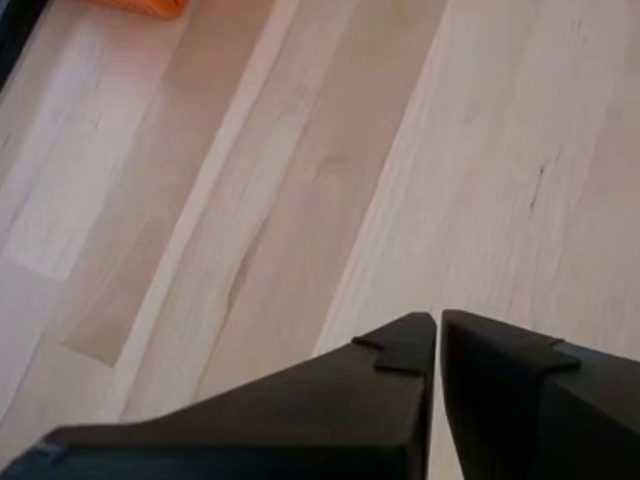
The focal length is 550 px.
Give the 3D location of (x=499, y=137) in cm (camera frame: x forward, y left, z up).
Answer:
(31.1, -10.4, 5.9)

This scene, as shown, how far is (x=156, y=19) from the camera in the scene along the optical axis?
40.5cm

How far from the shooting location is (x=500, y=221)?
0.296 metres

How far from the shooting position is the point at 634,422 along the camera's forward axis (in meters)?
0.045

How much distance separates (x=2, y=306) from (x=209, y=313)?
0.138m

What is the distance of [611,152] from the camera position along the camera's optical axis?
0.290m

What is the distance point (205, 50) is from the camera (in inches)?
15.12

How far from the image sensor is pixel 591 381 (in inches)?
2.29

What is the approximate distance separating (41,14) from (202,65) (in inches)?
5.90

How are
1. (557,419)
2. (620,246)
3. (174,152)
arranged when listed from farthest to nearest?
(174,152)
(620,246)
(557,419)

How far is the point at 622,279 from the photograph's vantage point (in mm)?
270

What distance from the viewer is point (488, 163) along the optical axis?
30.8 cm

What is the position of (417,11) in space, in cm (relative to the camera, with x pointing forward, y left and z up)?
(35.2, -6.3, 14.7)

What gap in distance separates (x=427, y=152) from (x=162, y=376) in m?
0.197

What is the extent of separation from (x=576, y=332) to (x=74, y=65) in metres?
0.376

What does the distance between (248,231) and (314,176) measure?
0.051 meters

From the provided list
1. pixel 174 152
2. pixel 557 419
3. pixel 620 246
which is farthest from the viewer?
pixel 174 152

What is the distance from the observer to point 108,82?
0.398 m

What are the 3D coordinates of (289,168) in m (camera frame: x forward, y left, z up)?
(0.341, 0.017, 0.043)

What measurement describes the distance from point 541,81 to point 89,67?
0.307 metres

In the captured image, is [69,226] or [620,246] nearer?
[620,246]

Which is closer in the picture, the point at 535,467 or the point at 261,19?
the point at 535,467

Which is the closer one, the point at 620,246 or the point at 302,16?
the point at 620,246
